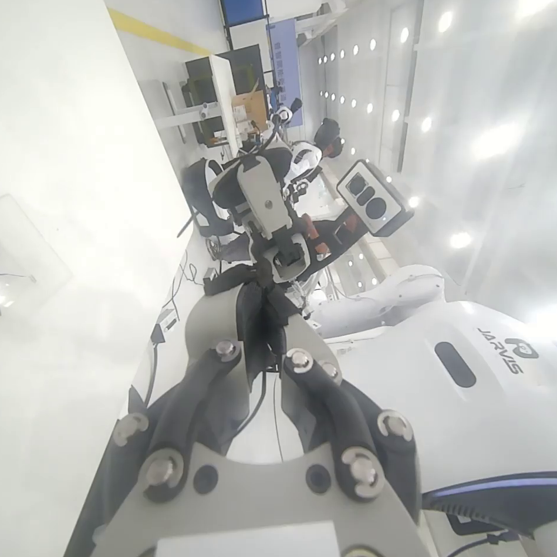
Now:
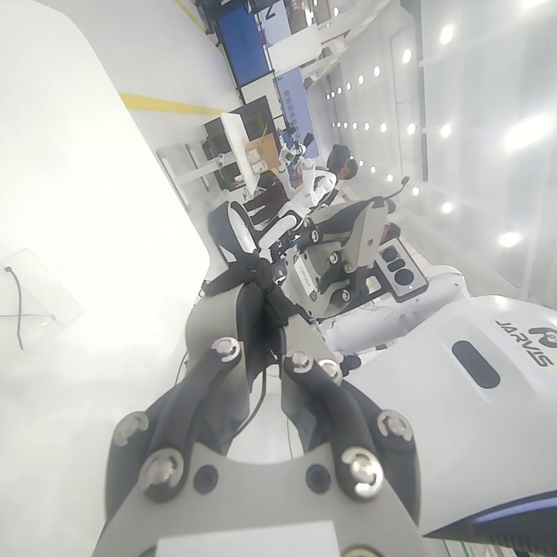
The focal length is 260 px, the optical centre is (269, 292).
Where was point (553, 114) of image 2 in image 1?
[520, 127]
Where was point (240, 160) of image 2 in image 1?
[226, 115]
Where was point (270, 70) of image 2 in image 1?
[264, 15]
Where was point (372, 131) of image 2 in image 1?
[358, 110]
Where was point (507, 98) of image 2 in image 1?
[486, 104]
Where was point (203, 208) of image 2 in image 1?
[179, 161]
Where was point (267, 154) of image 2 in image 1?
[255, 114]
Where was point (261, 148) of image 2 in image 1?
[249, 105]
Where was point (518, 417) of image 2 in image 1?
[488, 414]
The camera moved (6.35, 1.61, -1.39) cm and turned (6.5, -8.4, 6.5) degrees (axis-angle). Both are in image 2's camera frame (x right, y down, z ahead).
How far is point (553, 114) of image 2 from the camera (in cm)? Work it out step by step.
In image 1: (520, 127)
Lens distortion: small
Corrected for the turn = (520, 127) rotated by (-6.5, 8.4, -6.5) degrees = (560, 112)
Disparity in x = 560 - 553 = 7 px, too small to triangulate
Depth by eye ≈ 316.2 cm
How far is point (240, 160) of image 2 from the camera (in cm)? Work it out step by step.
In image 1: (226, 115)
Lens distortion: small
Corrected for the turn = (226, 115) rotated by (-6.5, 8.4, -6.5) degrees = (249, 161)
Disparity in x = 249 - 240 = 9 px, too small to triangulate
Depth by eye ≈ 196.4 cm
